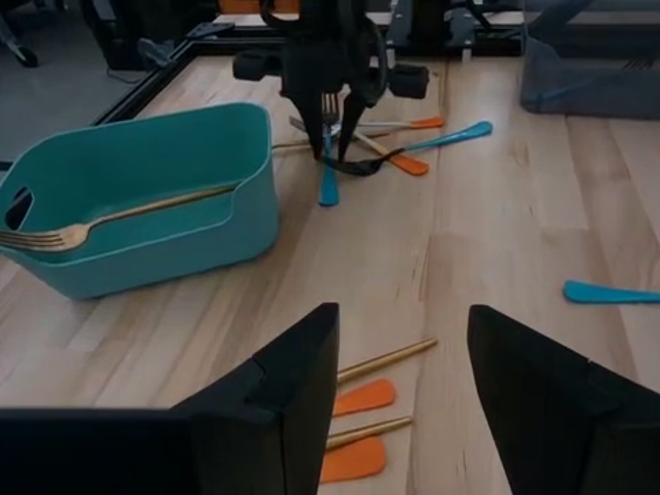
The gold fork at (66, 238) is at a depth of 348 millimetres.
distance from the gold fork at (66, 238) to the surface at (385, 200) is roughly 260 millimetres
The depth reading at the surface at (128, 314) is 352 millimetres.
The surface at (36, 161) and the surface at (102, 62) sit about 3302 millimetres from each other.
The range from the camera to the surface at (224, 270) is 373 millimetres.
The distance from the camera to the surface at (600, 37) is 551 millimetres.
